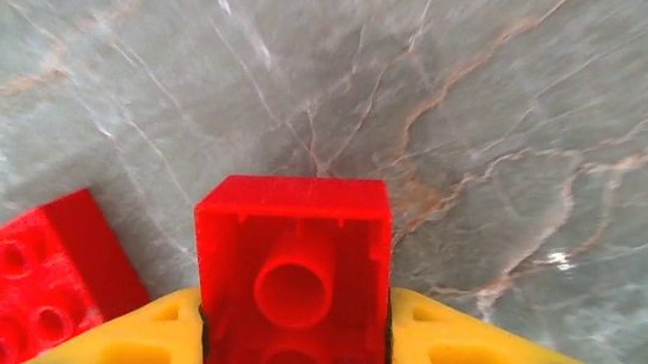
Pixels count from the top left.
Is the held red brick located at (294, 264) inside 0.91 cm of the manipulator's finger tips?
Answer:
No.
